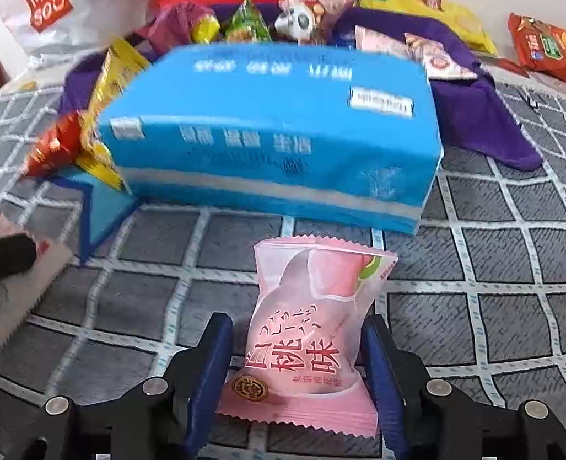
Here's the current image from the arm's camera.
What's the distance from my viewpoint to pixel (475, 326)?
124 mm.

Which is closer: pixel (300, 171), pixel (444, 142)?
Pixel (300, 171).

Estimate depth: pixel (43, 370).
111 mm.

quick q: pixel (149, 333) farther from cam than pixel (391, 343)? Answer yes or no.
Yes.

